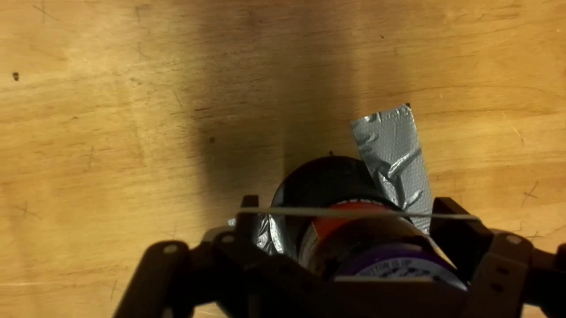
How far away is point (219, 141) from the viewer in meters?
0.243

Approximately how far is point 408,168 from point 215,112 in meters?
0.156

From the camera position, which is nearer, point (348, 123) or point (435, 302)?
point (435, 302)

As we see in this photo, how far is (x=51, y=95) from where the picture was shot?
9.02 inches

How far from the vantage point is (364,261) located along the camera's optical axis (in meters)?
0.133

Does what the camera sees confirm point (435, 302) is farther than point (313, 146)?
No

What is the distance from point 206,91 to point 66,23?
0.102m

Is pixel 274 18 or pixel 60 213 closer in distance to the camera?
pixel 274 18

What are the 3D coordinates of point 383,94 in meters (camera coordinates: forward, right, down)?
(0.243, 0.074, -0.050)

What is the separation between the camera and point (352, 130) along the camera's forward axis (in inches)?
9.74

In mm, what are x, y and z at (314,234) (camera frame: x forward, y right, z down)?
(174, 16, 40)

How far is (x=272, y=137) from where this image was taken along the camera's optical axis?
0.245 meters

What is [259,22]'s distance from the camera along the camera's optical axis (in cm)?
22.7

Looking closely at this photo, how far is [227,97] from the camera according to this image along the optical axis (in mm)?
237

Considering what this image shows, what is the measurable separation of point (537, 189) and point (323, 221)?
20.9cm

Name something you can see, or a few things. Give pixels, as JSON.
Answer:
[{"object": "pale rubber band", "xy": [342, 212]}]

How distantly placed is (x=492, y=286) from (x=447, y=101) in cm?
19.2

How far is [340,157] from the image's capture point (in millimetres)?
250
